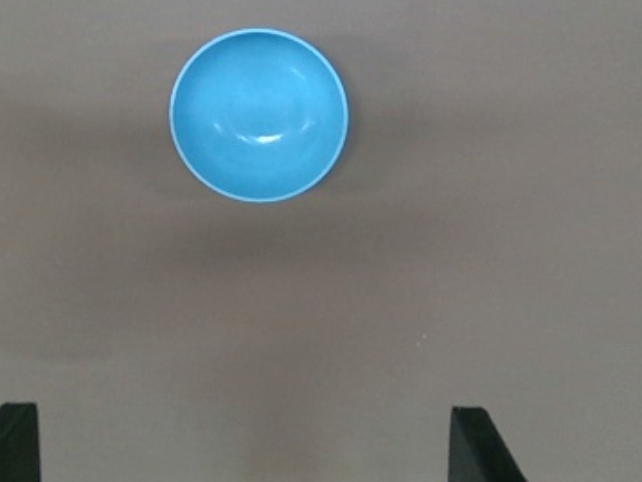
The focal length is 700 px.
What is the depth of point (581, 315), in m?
0.615
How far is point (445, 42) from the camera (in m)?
0.551
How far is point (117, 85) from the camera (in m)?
0.570
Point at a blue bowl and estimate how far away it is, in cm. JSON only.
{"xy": [259, 110], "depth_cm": 56.2}
